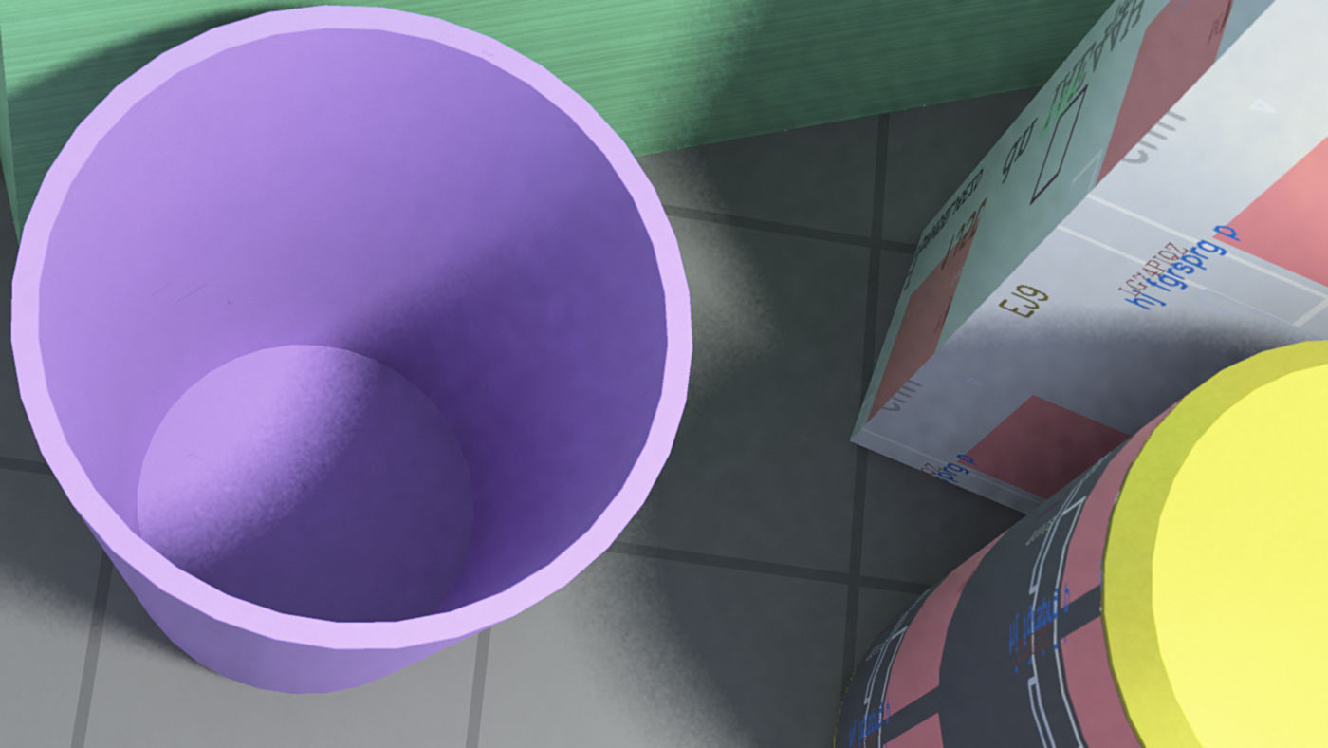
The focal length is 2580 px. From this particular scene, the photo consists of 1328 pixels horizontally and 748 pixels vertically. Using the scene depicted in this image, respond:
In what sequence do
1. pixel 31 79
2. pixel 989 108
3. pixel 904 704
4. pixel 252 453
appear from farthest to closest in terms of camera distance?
pixel 989 108, pixel 252 453, pixel 904 704, pixel 31 79

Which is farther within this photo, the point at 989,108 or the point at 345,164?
the point at 989,108

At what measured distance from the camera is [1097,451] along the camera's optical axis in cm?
37.8

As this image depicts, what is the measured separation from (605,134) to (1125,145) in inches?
2.49

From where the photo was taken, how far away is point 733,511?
15.83 inches

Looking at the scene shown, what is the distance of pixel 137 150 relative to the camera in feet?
1.032

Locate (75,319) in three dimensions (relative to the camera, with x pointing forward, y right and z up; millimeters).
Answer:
(319, -73, 7)

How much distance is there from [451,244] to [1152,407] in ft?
0.327

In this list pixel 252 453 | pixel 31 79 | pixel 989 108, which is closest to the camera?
pixel 31 79

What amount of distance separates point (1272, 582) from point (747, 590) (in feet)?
0.421

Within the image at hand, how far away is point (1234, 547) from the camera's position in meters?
0.283

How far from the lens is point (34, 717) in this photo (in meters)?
0.371

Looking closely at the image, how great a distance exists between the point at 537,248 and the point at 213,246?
0.152 feet

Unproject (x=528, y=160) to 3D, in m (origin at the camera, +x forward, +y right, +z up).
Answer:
(0.329, -0.017, 0.027)

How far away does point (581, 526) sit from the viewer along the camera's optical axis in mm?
309

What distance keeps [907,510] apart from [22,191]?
0.145 metres

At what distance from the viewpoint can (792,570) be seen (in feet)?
1.316

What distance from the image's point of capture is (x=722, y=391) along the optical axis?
1.338 ft

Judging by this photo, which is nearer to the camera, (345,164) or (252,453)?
(345,164)

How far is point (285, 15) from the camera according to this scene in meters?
0.313

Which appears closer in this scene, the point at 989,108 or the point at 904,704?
the point at 904,704

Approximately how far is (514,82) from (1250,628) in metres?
0.110

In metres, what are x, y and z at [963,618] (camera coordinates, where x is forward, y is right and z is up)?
(0.336, 0.039, -0.032)
